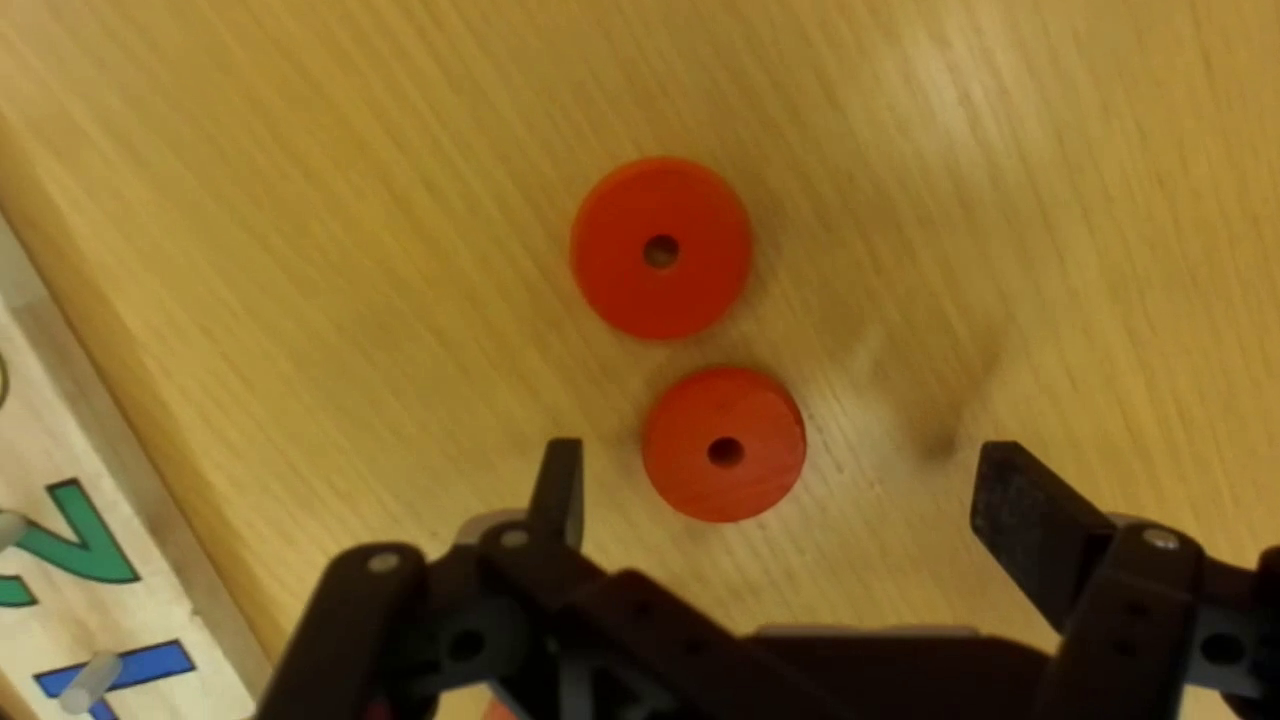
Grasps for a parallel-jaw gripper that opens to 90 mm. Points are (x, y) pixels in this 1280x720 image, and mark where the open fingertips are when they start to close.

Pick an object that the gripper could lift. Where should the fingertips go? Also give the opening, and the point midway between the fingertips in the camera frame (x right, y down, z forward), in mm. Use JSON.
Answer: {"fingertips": [[518, 265], [805, 225]], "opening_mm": 59, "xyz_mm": [4, -24, 148]}

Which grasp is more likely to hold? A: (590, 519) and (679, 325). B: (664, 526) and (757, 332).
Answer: B

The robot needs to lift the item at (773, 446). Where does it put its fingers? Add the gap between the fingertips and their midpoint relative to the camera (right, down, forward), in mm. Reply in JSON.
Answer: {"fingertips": [[596, 466], [850, 410]], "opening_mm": 58, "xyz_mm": [18, 16, 164]}

